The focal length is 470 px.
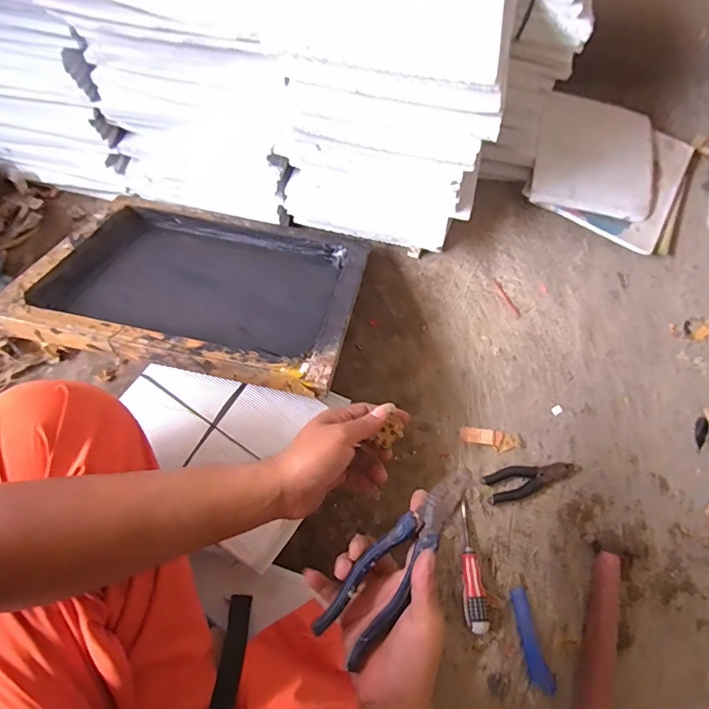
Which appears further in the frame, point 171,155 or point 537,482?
point 171,155

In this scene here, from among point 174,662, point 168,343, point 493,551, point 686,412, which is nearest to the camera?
point 174,662

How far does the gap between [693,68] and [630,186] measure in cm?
25.4

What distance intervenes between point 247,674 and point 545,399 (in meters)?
0.580

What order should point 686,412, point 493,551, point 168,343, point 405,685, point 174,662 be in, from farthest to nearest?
point 686,412, point 493,551, point 168,343, point 174,662, point 405,685

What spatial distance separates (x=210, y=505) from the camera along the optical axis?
0.366 metres

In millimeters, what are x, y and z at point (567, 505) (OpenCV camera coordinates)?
(321, 230, 696)

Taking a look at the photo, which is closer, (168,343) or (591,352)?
(168,343)

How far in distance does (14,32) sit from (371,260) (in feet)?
1.857

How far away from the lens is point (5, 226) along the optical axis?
79.1 cm

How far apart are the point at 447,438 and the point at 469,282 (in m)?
0.279

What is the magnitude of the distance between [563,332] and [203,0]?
688mm

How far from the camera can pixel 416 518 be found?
16.40 inches

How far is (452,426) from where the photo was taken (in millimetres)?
743

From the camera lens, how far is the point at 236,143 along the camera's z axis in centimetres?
75.1

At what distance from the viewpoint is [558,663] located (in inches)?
23.73

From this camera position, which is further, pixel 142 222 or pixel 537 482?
pixel 142 222

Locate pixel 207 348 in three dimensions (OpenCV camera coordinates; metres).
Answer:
(-0.182, -0.005, 0.586)

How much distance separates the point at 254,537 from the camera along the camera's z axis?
0.536 meters

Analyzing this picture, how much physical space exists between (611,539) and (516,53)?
2.281 feet

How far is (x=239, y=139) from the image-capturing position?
0.741 metres

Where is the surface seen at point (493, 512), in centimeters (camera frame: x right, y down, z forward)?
(20.7, 23.8, 68.8)

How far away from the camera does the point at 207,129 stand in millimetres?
748
